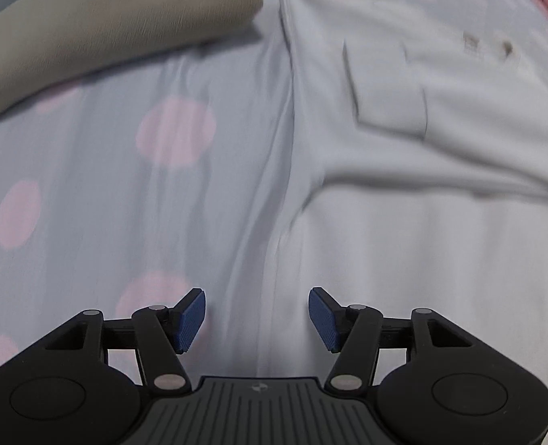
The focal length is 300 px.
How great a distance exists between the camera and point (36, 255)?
190 millimetres

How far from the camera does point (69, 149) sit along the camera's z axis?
220 mm

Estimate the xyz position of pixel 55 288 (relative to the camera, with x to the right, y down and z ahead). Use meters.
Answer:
(-0.168, 0.051, 0.183)

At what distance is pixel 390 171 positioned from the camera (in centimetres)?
20.5

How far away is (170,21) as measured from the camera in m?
0.213

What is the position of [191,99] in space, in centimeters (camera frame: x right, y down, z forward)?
(-6.9, -10.5, 23.4)

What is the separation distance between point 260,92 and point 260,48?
6.3cm

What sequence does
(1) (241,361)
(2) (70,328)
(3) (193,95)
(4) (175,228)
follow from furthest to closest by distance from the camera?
(3) (193,95) > (4) (175,228) > (1) (241,361) > (2) (70,328)

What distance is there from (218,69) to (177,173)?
0.365ft

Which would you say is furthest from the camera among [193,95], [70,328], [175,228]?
[193,95]

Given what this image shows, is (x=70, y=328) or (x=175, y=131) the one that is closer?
(x=70, y=328)

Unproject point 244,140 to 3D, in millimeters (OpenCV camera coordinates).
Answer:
(-22, -62, 221)

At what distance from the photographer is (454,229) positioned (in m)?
0.194

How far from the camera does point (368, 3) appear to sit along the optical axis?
0.966ft

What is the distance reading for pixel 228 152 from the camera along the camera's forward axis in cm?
21.8

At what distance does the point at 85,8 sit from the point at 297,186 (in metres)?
0.277

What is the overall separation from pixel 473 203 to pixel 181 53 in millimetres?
295

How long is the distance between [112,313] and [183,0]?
270 mm

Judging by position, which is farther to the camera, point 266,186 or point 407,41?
point 407,41

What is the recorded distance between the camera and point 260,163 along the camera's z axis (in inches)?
8.44

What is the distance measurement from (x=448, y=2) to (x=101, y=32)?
0.507 m

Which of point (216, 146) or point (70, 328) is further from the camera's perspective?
point (216, 146)

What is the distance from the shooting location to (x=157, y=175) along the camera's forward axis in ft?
0.692
